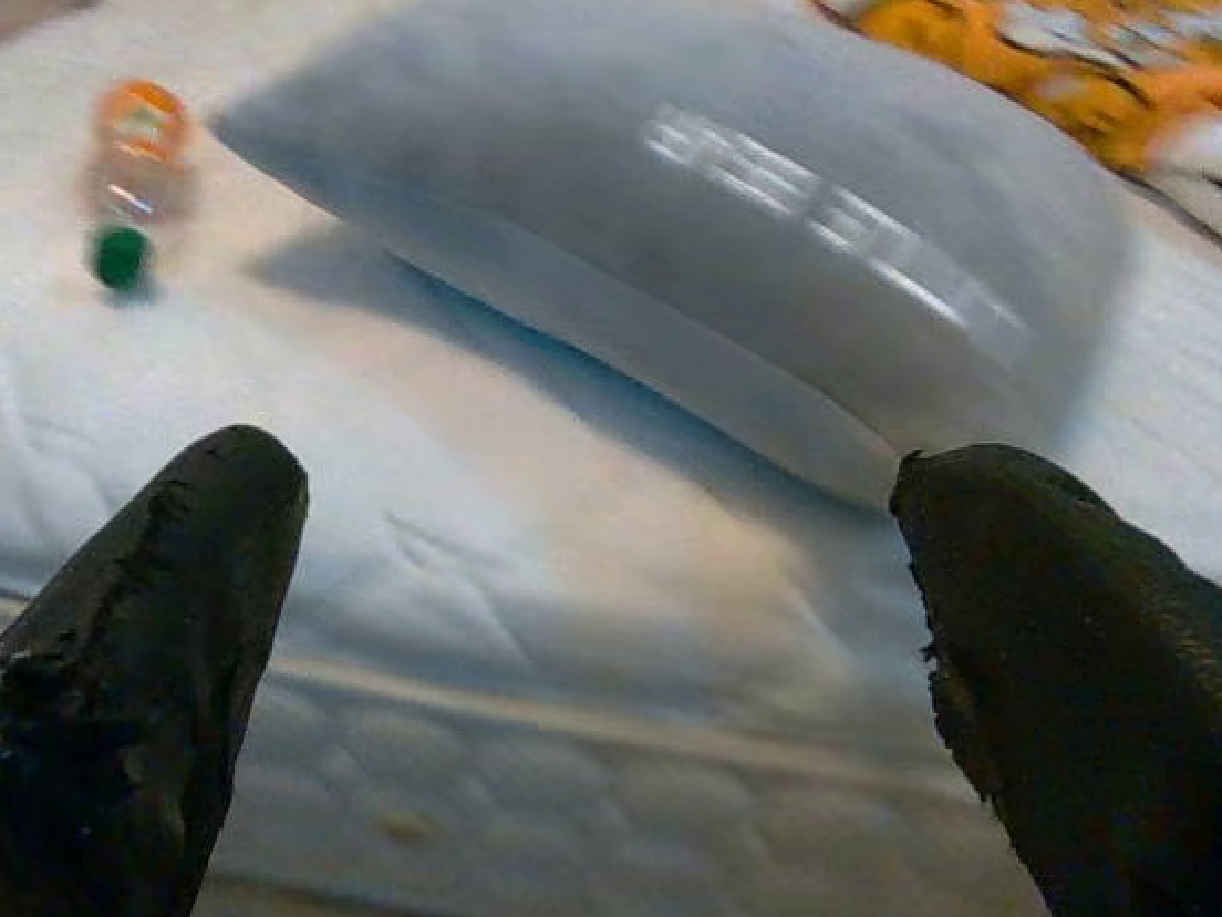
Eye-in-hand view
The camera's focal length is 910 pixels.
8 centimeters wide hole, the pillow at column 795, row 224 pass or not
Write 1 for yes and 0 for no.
0
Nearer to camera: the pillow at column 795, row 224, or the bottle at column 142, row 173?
The pillow, I think.
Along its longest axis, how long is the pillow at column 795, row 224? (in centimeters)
I'd say 33.2 centimeters.
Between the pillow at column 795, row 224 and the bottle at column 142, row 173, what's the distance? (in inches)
About 14.7 inches, straight-line.
